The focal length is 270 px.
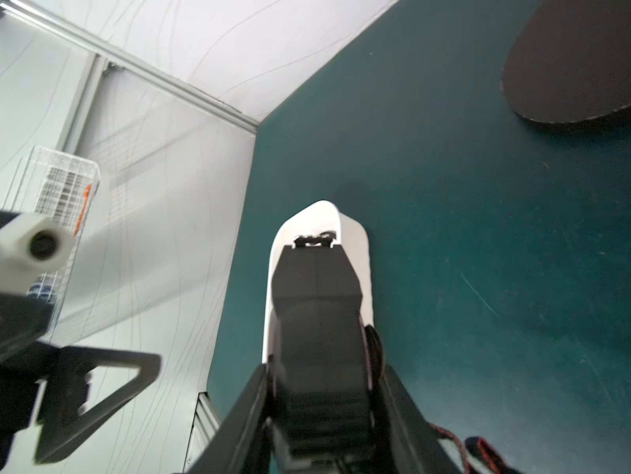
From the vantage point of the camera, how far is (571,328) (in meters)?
0.188

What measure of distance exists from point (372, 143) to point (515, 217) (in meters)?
0.218

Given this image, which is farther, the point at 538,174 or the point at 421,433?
the point at 538,174

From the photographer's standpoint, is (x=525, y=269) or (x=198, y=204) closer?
(x=525, y=269)

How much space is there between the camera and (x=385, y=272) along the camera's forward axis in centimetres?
32.1

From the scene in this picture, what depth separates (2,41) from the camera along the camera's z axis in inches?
20.26

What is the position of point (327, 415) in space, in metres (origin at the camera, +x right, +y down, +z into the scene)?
(0.003, 0.044, 0.072)

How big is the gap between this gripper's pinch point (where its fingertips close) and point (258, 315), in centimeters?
46.9

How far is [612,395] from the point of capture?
16.7cm

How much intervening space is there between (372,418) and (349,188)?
35.7cm

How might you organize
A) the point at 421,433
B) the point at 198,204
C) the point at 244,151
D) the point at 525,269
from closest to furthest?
the point at 421,433, the point at 525,269, the point at 198,204, the point at 244,151

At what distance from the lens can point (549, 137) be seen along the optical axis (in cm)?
22.2

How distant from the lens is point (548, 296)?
201 millimetres

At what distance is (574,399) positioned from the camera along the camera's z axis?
17.9 cm

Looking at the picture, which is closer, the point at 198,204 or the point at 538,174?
the point at 538,174

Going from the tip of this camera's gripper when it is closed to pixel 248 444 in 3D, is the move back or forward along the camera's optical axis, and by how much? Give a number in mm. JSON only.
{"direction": "back", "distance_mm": 28}

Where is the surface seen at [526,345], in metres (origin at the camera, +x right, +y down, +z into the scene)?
(0.162, 0.078, 0.205)

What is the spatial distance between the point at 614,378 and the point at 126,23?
0.867 m

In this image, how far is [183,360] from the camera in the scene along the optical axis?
2.250 feet

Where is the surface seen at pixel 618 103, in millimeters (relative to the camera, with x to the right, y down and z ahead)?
(210, -86, 180)

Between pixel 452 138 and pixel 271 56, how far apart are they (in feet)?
1.527

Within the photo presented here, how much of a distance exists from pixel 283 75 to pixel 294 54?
63 mm

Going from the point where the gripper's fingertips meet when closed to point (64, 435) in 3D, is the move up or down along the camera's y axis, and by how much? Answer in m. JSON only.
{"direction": "down", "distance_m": 0.060}

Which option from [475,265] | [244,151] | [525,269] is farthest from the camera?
[244,151]

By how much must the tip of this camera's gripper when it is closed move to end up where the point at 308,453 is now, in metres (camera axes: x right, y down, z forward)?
(-0.003, 0.005, -0.024)

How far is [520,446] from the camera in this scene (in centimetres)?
19.5

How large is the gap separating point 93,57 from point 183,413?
0.810 m
